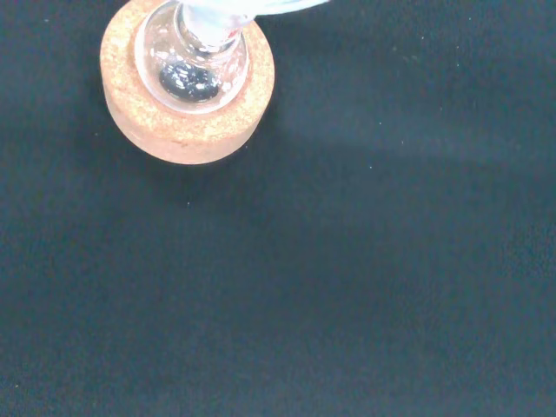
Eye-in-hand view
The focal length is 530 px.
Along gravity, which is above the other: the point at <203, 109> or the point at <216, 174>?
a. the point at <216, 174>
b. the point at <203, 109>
b. the point at <203, 109>
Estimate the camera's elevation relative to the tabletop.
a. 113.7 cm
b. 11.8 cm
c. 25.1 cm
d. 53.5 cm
c. 25.1 cm
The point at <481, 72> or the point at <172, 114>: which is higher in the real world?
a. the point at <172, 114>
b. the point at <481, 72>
a. the point at <172, 114>
